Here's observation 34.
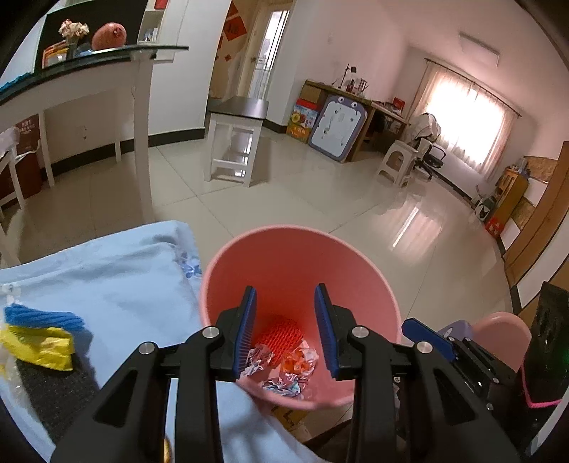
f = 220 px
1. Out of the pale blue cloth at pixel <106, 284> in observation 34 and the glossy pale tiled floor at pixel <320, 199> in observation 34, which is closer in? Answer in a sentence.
When the pale blue cloth at pixel <106, 284> in observation 34 and the glossy pale tiled floor at pixel <320, 199> in observation 34 are compared by distance to the camera, the closer is the pale blue cloth.
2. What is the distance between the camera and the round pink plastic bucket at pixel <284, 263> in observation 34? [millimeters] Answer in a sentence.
The round pink plastic bucket at pixel <284, 263> in observation 34 sits 309mm from the camera.
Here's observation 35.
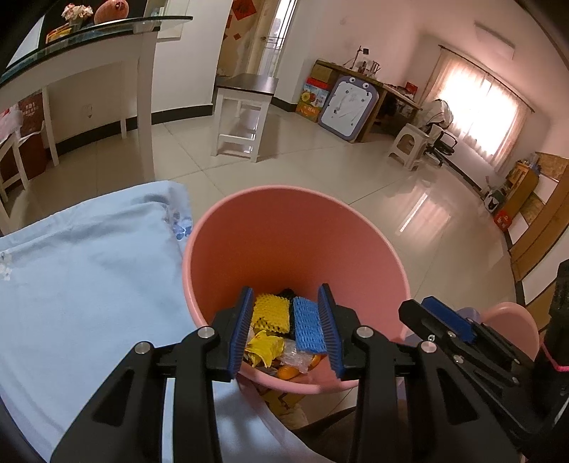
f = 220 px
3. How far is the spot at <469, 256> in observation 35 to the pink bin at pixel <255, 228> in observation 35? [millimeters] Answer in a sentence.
The spot at <469, 256> in observation 35 and the pink bin at pixel <255, 228> in observation 35 sit about 1976mm from each other.
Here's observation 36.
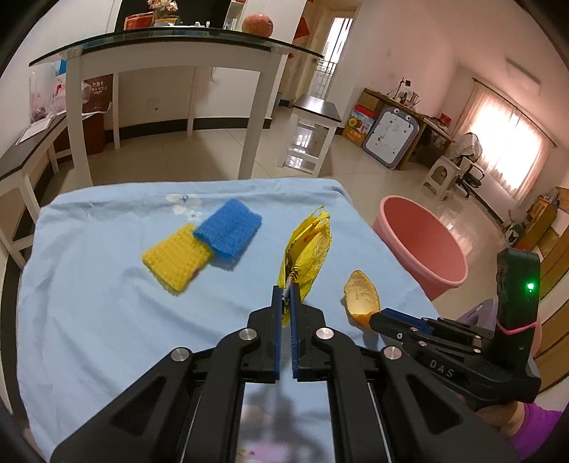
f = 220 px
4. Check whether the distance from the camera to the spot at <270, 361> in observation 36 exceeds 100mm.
No
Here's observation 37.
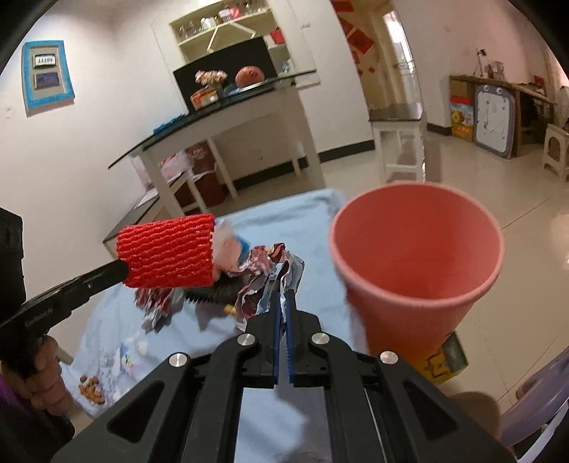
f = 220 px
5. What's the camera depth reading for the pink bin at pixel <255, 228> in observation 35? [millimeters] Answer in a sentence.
The camera sees the pink bin at pixel <255, 228> in observation 35 at a depth of 258mm.
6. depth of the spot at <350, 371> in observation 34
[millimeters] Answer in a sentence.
The camera's distance to the spot at <350, 371> in observation 34 comes out to 62mm.
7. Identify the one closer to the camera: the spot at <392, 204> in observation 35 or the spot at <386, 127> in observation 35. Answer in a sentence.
In the depth comparison of the spot at <392, 204> in observation 35 and the spot at <386, 127> in observation 35, the closer one is the spot at <392, 204> in observation 35.
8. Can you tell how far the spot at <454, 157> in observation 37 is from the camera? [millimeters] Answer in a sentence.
Along the camera's viewing axis, the spot at <454, 157> in observation 37 is 1372mm out.
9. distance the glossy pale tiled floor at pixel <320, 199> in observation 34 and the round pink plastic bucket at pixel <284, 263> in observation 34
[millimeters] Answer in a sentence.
In the real scene, the glossy pale tiled floor at pixel <320, 199> in observation 34 and the round pink plastic bucket at pixel <284, 263> in observation 34 are separated by 1230mm, point to point.
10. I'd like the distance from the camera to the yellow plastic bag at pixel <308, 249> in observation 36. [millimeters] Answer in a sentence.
The depth of the yellow plastic bag at pixel <308, 249> in observation 36 is 149mm.
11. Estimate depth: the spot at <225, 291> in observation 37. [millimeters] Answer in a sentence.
The z-distance from the camera to the spot at <225, 291> in observation 37 is 250mm.
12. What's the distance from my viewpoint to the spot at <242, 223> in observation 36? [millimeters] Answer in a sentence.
From the lens, the spot at <242, 223> in observation 36 is about 262mm away.
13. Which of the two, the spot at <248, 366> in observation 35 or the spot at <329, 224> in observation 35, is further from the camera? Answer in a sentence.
Between the spot at <248, 366> in observation 35 and the spot at <329, 224> in observation 35, the object deeper in the scene is the spot at <329, 224> in observation 35.
